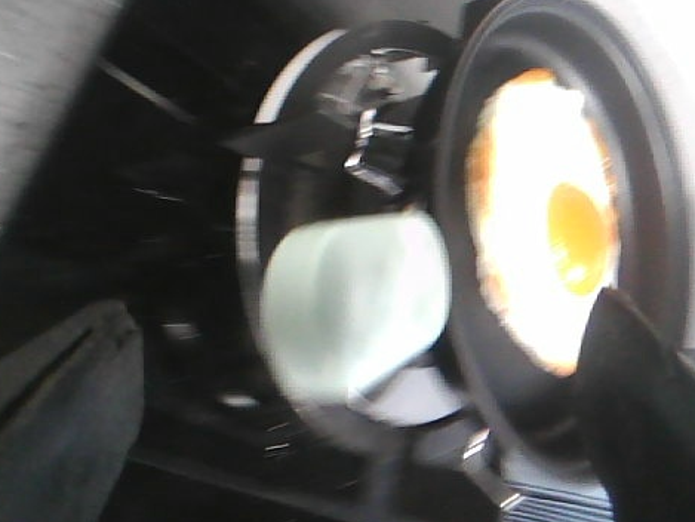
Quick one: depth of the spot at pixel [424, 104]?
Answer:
21.7 cm
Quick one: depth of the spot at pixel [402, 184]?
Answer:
21.7 cm
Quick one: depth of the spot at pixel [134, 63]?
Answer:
22.7 cm
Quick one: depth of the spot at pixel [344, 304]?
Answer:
13.1 cm
